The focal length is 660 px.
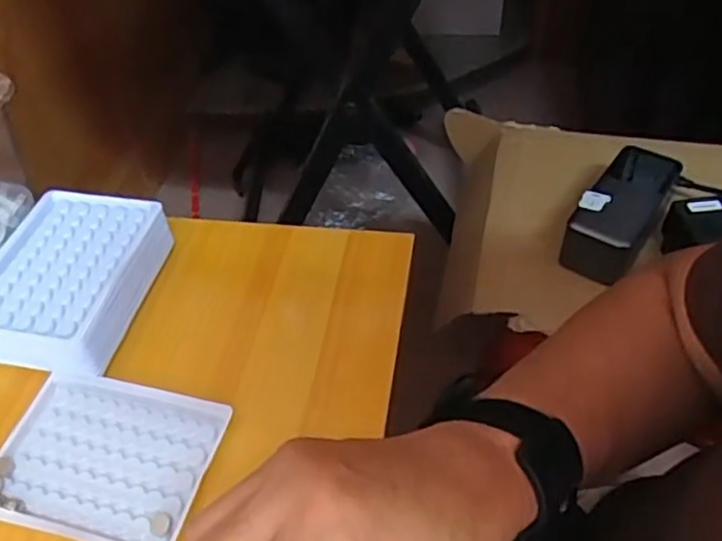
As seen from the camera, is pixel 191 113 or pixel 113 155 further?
pixel 191 113

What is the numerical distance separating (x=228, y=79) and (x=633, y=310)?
112.5cm

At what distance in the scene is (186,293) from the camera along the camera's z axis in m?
0.464

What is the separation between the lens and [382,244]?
1.686 ft

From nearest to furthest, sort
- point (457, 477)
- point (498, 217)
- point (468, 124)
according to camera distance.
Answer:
point (457, 477) < point (498, 217) < point (468, 124)

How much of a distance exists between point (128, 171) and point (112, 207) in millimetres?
755

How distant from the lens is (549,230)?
613 millimetres

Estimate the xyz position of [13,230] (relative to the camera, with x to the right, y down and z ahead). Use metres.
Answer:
(-0.253, -0.030, 0.473)

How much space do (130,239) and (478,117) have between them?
0.425 meters

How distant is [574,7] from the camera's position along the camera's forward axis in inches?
55.63

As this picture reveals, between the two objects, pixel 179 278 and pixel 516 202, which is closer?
pixel 179 278

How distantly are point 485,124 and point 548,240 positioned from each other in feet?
0.635

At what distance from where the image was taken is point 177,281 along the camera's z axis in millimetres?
473

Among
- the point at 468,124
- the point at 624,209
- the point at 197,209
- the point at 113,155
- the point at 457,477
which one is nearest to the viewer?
the point at 457,477

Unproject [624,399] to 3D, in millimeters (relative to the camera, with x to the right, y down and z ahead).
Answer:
(123, 60, 316)

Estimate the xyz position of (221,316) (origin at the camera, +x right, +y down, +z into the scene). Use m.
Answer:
(-0.096, 0.031, 0.452)

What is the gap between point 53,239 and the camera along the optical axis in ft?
1.554

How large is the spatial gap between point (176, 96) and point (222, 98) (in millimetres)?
95

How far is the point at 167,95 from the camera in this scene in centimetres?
132.8

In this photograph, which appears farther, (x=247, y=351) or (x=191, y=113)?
(x=191, y=113)

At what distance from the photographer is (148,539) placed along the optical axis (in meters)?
0.362

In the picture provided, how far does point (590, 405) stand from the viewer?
308 millimetres

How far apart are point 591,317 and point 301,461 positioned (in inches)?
8.29
